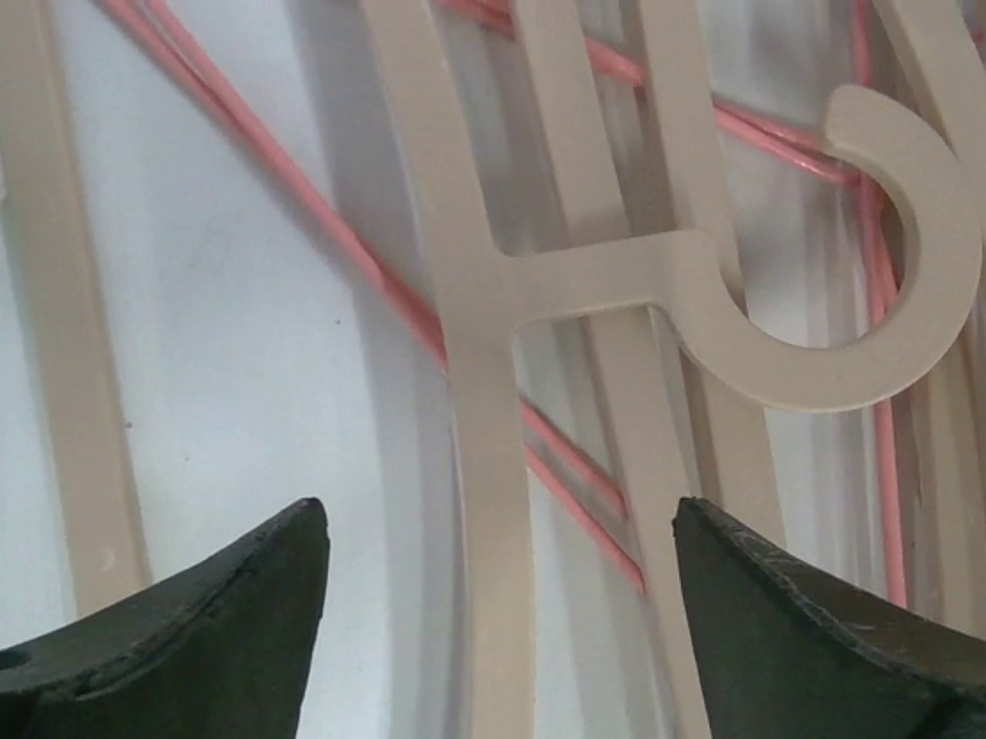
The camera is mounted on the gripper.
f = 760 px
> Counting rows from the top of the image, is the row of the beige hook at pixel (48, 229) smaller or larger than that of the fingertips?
Smaller.
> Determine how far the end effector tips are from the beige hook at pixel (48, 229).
142 mm.
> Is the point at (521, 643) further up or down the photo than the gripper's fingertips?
Down.
